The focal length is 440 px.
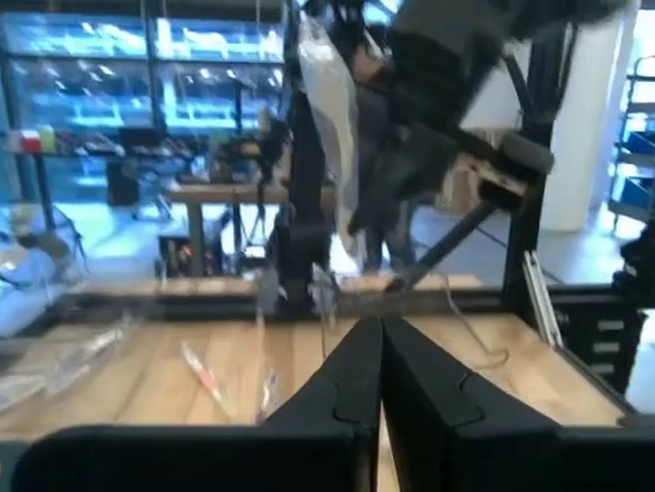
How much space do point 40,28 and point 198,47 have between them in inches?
51.62

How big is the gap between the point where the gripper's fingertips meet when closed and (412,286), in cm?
61.0

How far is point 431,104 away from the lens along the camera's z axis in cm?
27.2

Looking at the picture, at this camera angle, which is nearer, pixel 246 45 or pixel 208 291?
pixel 208 291

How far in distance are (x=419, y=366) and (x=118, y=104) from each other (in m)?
4.312

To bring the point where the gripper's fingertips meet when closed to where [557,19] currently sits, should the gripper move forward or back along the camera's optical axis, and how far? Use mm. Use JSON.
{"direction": "forward", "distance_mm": 140}

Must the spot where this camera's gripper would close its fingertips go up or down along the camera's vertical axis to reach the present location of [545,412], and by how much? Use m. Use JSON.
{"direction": "down", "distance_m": 0.162}

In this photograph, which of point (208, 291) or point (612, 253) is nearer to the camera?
point (208, 291)

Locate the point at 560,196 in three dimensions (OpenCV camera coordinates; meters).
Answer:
(2.150, -0.459, 3.987)

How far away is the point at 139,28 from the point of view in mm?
3672

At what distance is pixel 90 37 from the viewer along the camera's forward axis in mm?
3713

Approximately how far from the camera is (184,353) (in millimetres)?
593

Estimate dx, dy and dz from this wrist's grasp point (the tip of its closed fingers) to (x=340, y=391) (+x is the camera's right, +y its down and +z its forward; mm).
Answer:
(-13, 2, -43)

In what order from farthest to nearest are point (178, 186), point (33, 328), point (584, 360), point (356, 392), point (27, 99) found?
point (27, 99) → point (178, 186) → point (584, 360) → point (33, 328) → point (356, 392)

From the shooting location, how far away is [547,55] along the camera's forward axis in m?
0.601

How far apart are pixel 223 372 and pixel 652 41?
4981 millimetres

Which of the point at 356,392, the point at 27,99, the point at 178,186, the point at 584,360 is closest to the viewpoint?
the point at 356,392

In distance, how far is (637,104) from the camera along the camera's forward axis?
12.931 ft

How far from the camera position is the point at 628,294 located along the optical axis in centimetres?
73.0

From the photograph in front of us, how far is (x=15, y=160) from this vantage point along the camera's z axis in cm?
386.9

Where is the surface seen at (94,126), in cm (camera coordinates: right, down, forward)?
(-198.5, -101.9, 384.5)

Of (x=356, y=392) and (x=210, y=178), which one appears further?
(x=210, y=178)

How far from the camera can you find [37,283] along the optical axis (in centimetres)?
287.1

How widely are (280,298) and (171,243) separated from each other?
200.5 cm

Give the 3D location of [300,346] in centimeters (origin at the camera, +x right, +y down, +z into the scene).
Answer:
(-3.6, 13.9, 61.4)

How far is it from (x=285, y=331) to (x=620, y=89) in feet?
14.956

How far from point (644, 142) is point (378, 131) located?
4.650 m
